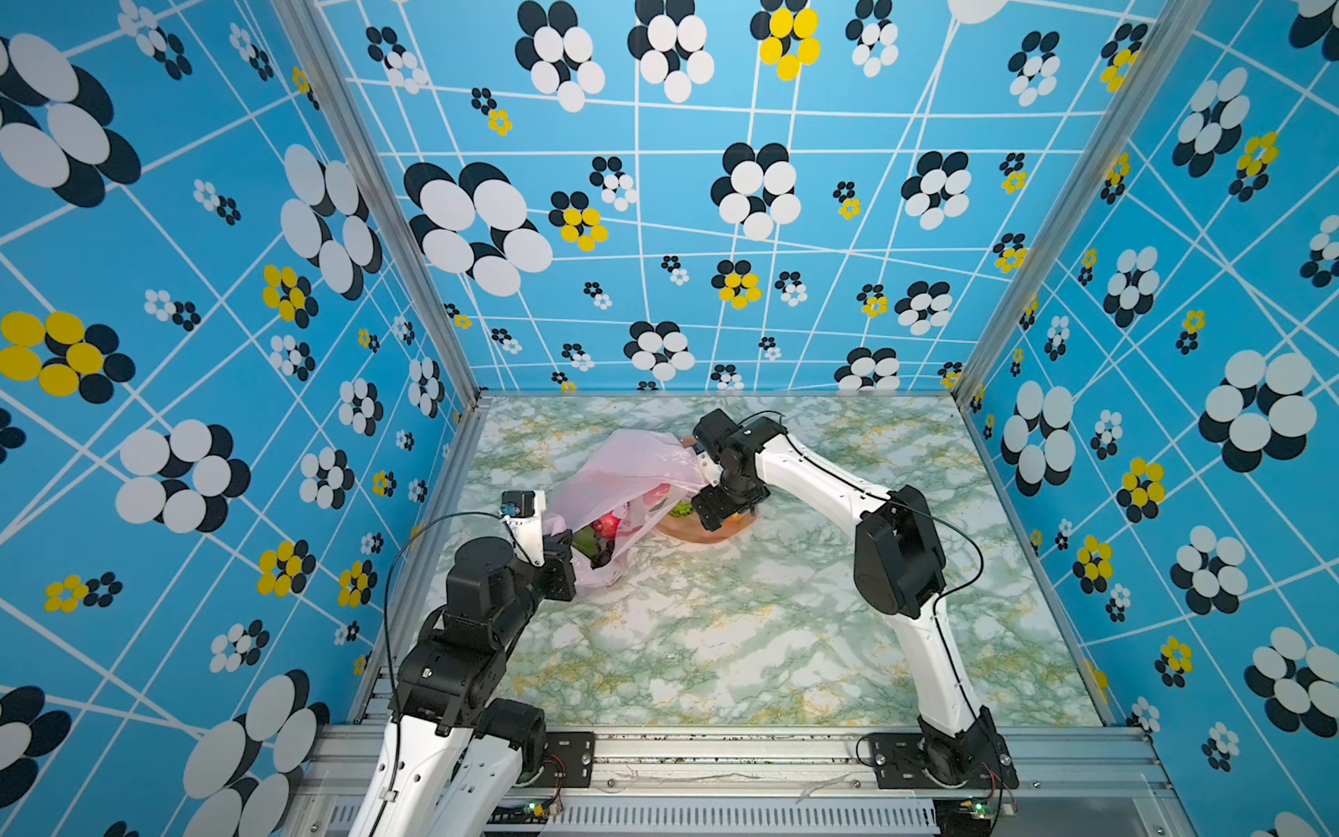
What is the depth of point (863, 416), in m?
1.18
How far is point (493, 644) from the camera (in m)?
0.52
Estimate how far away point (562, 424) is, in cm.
117.7
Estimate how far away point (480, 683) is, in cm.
48.6
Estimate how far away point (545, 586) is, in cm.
62.0
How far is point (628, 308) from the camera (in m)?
1.10
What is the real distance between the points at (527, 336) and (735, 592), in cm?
70.9
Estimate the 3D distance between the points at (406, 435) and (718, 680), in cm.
74.4
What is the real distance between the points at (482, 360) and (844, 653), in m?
0.97
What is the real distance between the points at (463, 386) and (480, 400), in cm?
5.0
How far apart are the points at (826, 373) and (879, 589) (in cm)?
74.5
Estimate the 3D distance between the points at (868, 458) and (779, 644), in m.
0.46
